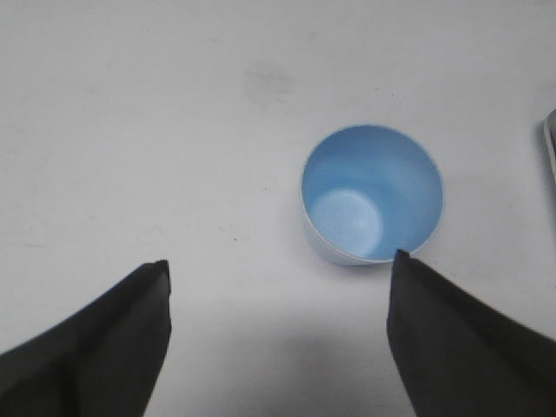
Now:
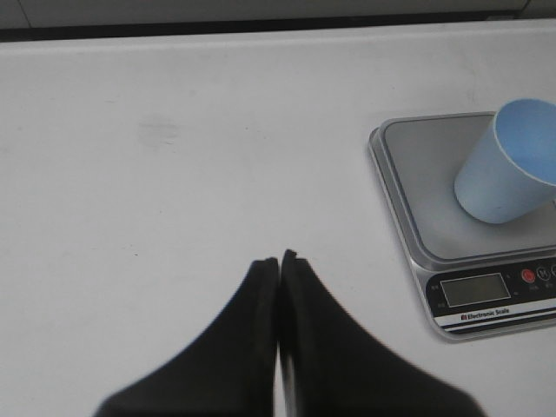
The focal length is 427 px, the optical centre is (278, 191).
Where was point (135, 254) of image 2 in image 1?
[234, 240]
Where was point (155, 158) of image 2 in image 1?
[262, 119]
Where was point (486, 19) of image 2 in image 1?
out of view
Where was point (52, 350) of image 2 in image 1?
hidden
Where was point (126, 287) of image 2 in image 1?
[222, 280]
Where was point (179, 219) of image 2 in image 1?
[287, 202]
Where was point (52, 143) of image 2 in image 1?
[145, 88]
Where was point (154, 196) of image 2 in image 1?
[259, 169]
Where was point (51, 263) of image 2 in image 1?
[141, 239]
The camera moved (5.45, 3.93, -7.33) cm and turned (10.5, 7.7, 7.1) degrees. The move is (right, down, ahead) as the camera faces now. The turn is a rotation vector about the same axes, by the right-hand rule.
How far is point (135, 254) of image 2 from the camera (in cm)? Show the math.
Same point in image 1: (234, 240)
Lens distortion: small
With the camera's turn undone = (234, 240) rotated by (-10.5, -7.7, -7.1) degrees = (184, 333)
Parallax in y = 333 - 254 = 79 px
Pixels from centre = 333 - 191 = 142 px
Depth = (focal length × move down - pixels from centre × move ahead) / parallax = (427 × 3.93 - 142 × (-7.33)) / 79 = (1678.11 - (-1040.86)) / 79 = 2718.97 / 79 = 34.4 cm
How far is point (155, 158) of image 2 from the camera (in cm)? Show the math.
Same point in image 1: (262, 119)
Lens distortion: small
With the camera's turn undone = (262, 119) rotated by (-10.5, -7.7, -7.1) degrees = (200, 203)
Parallax in x = 200 - 155 = 45 px
Pixels from centre = 200 - 278 = -78 px
Depth = (focal length × move right - pixels from centre × move ahead) / parallax = (427 × 5.45 - (-78) × (-7.33)) / 45 = (2327.15 - 571.74) / 45 = 1755.41 / 45 = 39.0 cm
